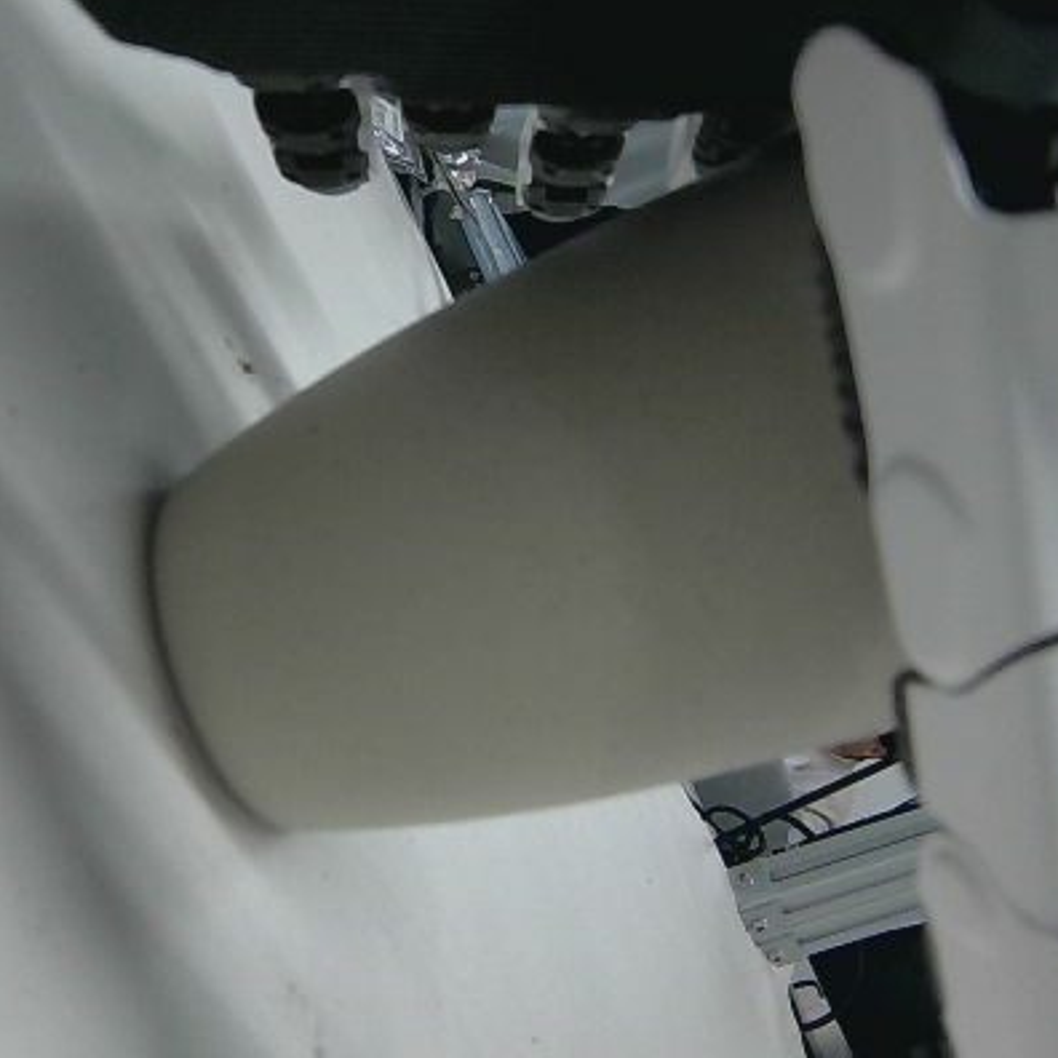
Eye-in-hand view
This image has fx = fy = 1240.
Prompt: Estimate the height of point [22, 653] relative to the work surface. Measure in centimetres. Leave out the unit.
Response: 0

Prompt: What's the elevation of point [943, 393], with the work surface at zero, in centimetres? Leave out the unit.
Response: 9

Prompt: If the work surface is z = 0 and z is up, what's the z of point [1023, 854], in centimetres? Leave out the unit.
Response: 8

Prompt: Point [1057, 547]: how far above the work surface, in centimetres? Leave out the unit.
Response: 9

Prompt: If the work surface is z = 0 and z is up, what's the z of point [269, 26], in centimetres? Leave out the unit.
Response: 5

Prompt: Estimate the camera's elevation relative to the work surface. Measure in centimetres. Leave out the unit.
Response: 7

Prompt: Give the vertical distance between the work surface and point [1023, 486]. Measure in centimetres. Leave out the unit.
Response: 9

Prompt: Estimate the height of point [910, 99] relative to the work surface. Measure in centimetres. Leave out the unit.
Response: 9

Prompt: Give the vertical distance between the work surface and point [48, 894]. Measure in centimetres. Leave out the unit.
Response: 0

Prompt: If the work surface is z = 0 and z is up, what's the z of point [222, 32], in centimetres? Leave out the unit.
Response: 5

